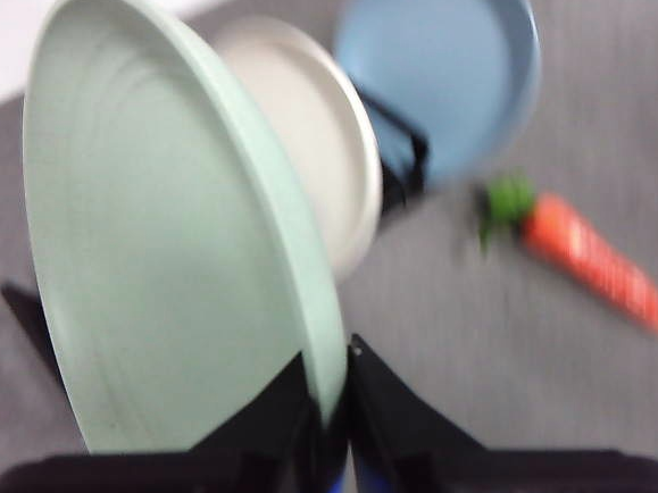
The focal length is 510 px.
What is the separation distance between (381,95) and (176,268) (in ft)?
1.135

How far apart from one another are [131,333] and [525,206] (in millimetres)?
342

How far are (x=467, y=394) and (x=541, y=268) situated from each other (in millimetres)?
135

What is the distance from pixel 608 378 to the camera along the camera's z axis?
0.405 metres

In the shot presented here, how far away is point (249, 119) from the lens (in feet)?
0.341

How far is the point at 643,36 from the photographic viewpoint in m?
0.589

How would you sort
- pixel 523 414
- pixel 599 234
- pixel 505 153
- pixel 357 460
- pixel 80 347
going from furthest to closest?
1. pixel 505 153
2. pixel 599 234
3. pixel 523 414
4. pixel 80 347
5. pixel 357 460

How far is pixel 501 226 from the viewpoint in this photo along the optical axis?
1.546 feet

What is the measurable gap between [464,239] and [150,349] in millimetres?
332

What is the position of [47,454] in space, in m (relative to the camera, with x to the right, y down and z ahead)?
(-0.215, 0.159, 0.397)

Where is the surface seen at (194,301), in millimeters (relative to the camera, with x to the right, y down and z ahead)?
(-46, 19, 179)

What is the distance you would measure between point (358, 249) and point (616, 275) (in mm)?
233

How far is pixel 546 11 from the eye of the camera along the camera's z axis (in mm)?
616

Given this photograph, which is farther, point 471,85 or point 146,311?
point 471,85

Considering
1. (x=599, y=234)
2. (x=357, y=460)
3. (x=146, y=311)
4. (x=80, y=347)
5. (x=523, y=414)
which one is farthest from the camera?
(x=599, y=234)

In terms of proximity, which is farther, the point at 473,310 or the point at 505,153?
the point at 505,153

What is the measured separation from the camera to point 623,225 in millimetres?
472

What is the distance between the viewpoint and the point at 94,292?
8.95 inches

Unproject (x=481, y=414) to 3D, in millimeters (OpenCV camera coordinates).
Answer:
(117, 129, 396)

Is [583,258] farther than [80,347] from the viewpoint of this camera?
Yes

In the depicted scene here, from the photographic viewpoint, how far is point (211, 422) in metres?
0.184

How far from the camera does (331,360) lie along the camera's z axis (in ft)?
0.332

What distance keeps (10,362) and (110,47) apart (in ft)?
1.203
